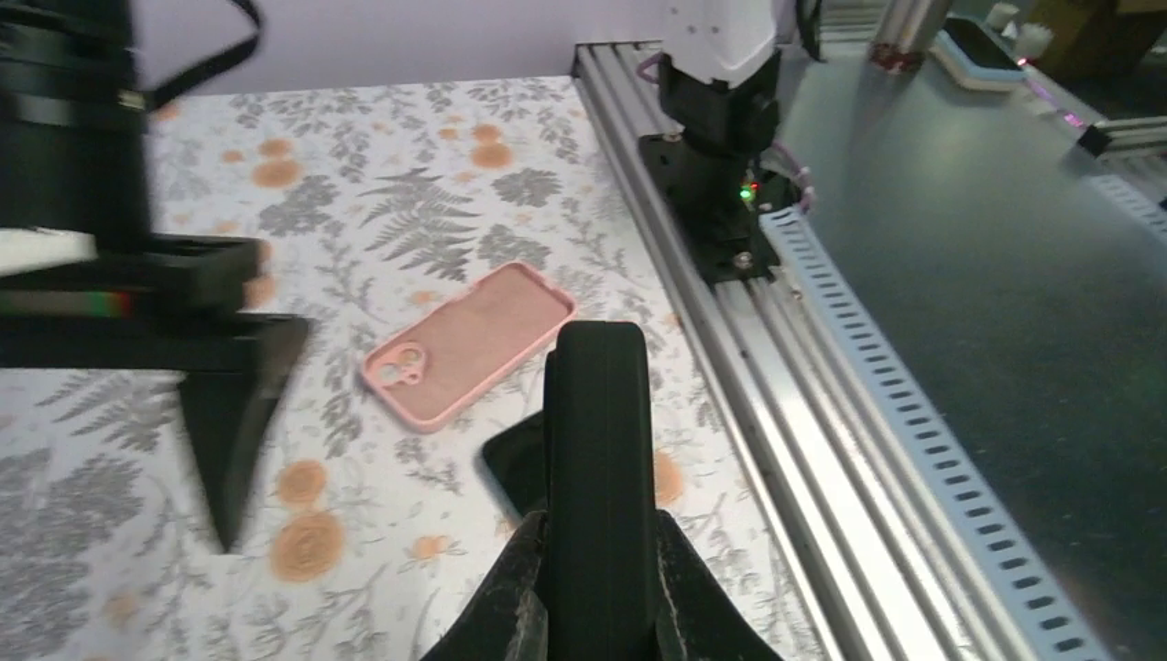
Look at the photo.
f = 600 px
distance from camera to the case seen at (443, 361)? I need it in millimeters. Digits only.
416
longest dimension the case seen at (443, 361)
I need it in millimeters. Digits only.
154
